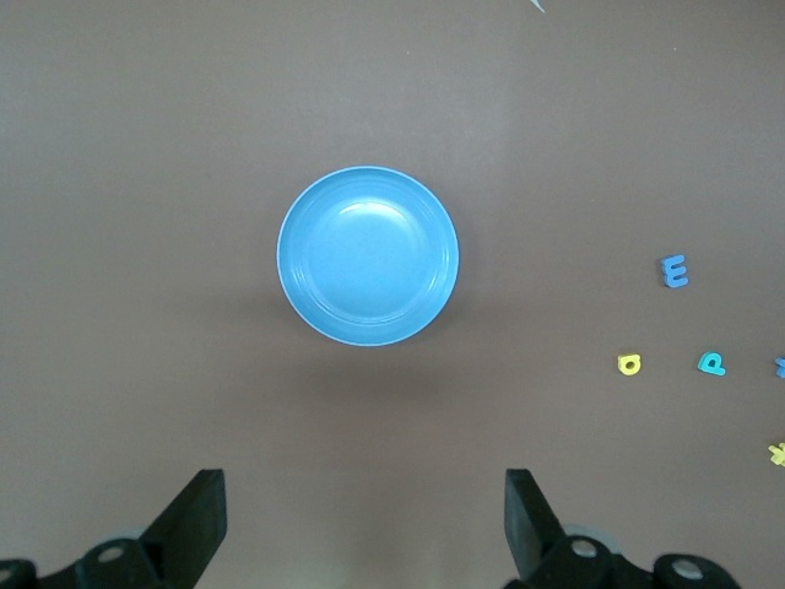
> Find the true width of the blue plate.
7.7 in.
